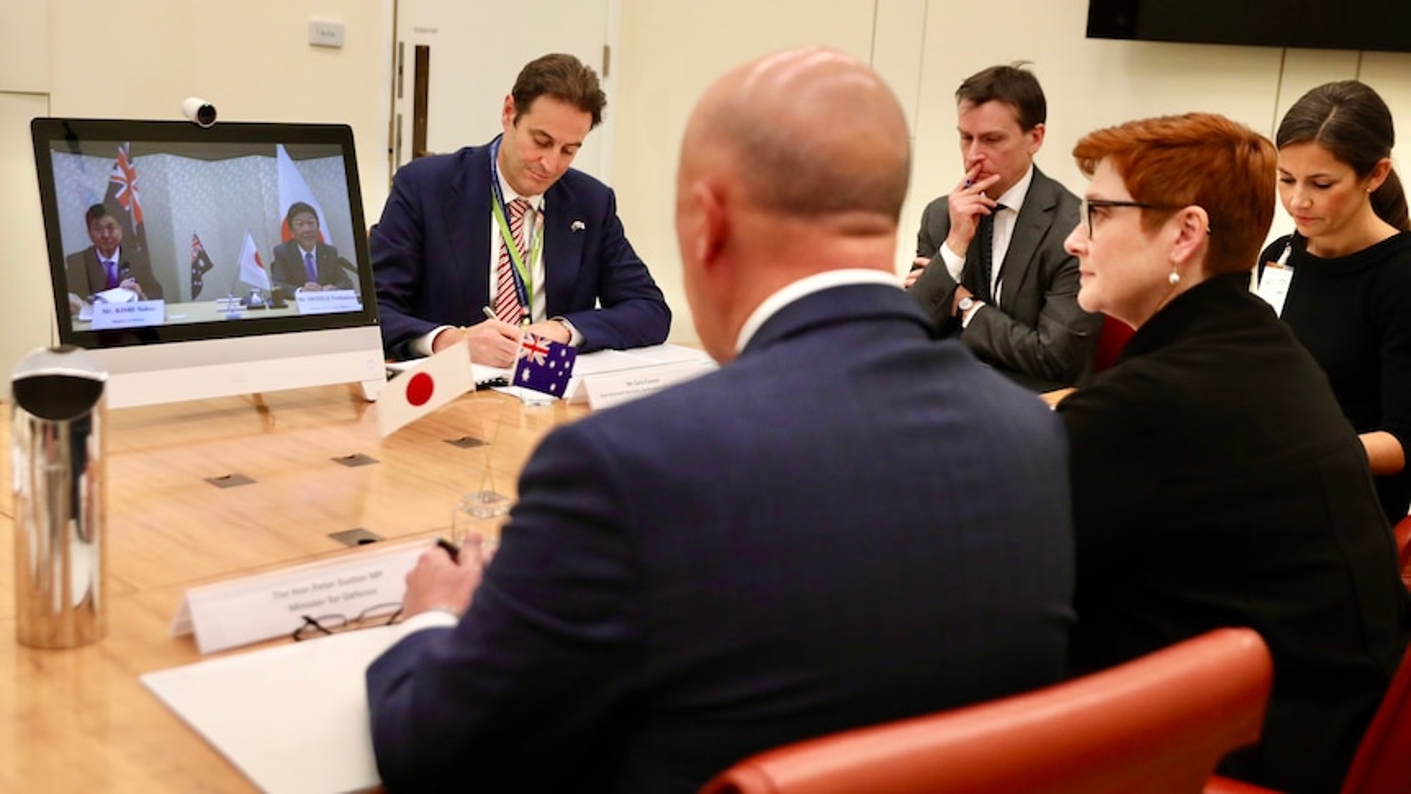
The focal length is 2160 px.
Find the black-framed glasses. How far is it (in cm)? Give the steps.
Position in the image: (346, 622)
Edges: (293, 634), (400, 611)
Size in the image = √((400 - 293)² + (634 - 611)²) = 109 px
True size ≈ 11.1 cm
Distance = focal length · true size / size in the image = 2160 · 11.1 / 109 = 220.0 cm
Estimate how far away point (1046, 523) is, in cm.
186.2
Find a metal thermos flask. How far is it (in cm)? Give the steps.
Position in the image: (59, 500)
Edges: (56, 349), (59, 647)
Size in the image = √((59 - 56)² + (647 - 349)²) = 298 px
True size ≈ 29.1 cm
Distance = focal length · true size / size in the image = 2160 · 29.1 / 298 = 210.9 cm
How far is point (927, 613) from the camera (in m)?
1.773
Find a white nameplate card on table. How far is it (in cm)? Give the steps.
Position in the image: (293, 596)
Edges: (172, 629), (424, 547)
Size in the image = √((424 - 172)² + (629 - 547)²) = 265 px
True size ≈ 26.7 cm
Distance = focal length · true size / size in the image = 2160 · 26.7 / 265 = 217.6 cm
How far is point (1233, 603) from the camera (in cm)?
226.7
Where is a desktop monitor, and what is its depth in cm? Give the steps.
Position in the image: (208, 256)
Edges: (41, 193), (375, 318)
Size in the image = √((375 - 41)² + (318 - 193)²) = 357 px
True size ≈ 46.7 cm
Distance = focal length · true size / size in the image = 2160 · 46.7 / 357 = 282.6 cm
